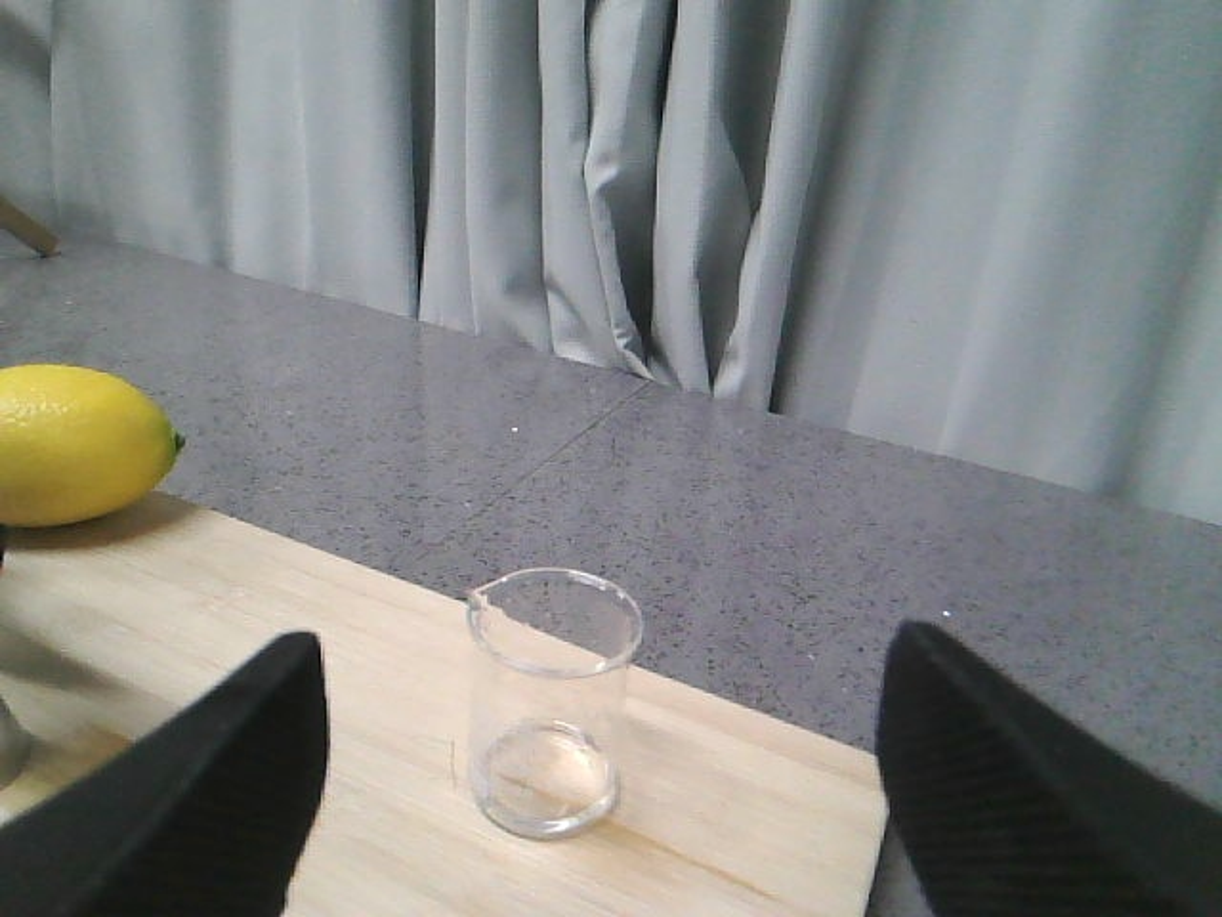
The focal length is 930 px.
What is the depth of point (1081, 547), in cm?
50.3
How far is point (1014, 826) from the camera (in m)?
0.085
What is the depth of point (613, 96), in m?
0.585
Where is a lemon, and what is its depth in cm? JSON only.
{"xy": [90, 444], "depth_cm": 35.8}
